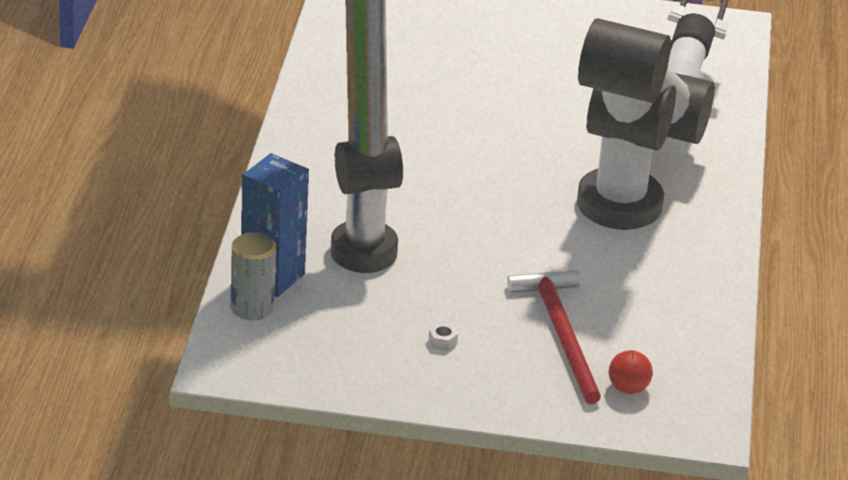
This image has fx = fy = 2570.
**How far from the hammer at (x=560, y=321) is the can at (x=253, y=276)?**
About 0.47 m.

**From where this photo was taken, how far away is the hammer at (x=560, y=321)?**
About 3.87 m.

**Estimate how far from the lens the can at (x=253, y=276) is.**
3.81 m or so.

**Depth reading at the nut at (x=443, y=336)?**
Approximately 3.83 m.

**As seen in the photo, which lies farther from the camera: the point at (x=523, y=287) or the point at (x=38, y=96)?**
It's the point at (x=38, y=96).

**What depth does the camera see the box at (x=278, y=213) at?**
I'd estimate 3.83 m.

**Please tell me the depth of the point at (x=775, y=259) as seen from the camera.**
About 5.63 m from the camera.

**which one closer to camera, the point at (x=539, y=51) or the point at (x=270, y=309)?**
Going with the point at (x=270, y=309).

